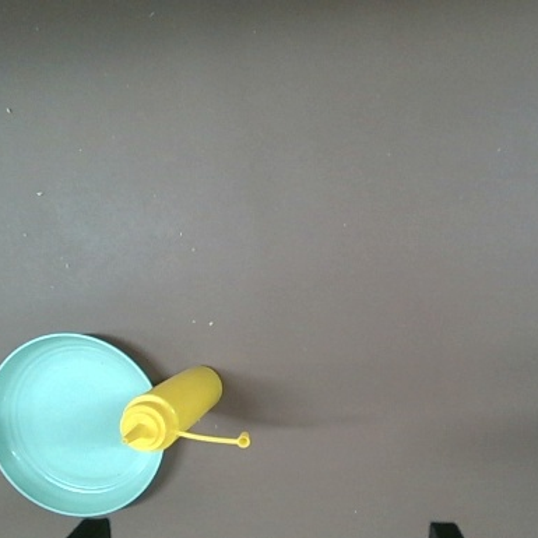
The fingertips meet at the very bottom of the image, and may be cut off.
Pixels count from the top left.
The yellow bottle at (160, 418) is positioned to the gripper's left.
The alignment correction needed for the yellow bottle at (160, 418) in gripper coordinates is 105 millimeters left and 33 millimeters down.
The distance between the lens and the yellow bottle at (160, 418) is 422 millimeters.
